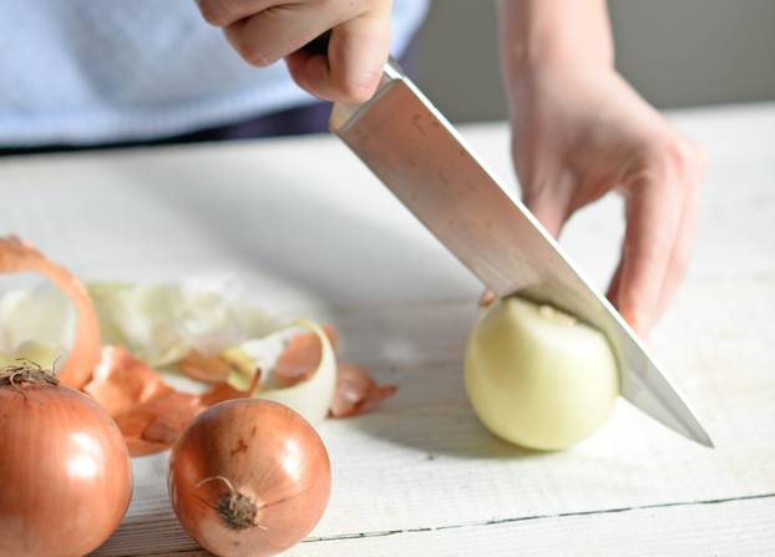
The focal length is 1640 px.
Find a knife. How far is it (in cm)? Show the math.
Location: (494, 229)
Opposite edges: (366, 102), (710, 442)
Size in the image = √((710 - 366)² + (442 - 102)²) = 484 px
Actual size ≈ 19.5 cm
Depth = focal length · actual size / size in the image = 1640 · 19.5 / 484 = 66.1 cm
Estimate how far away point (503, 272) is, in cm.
68.0
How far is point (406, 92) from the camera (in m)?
0.642
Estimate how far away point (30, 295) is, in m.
0.735
